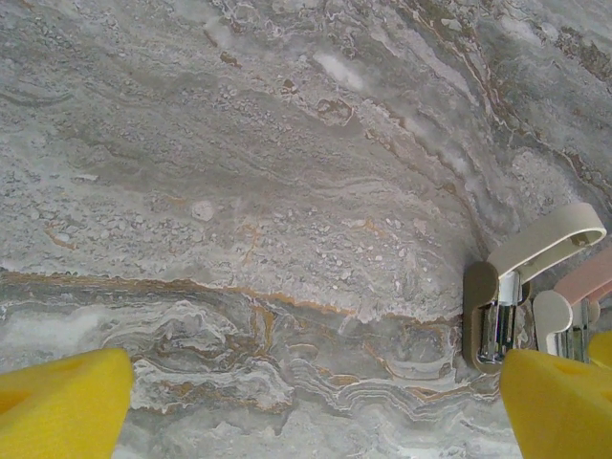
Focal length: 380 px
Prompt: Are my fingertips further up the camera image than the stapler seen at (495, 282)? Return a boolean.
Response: False.

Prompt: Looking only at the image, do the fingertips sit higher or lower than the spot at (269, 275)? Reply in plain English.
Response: The fingertips are lower in the image.

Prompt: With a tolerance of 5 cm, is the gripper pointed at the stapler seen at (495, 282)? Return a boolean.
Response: false

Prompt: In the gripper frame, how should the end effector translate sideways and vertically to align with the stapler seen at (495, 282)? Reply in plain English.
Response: The gripper should go 10.1 cm right and 4.5 cm down.

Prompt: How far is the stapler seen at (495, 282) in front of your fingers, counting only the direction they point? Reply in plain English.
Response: Looks like 10.8 cm.

